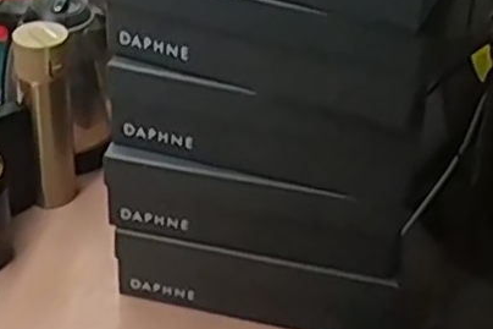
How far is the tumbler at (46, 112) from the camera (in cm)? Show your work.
Edge pixels: (38, 20), (50, 209)
Actual span ≈ 23.2 cm
Span in pixels = √((50 − 38)² + (209 − 20)²) = 189 px
Focal length ≈ 810 px
Depth = focal length × actual span / span in pixels = 810 × 23.2 / 189 = 99.4 cm
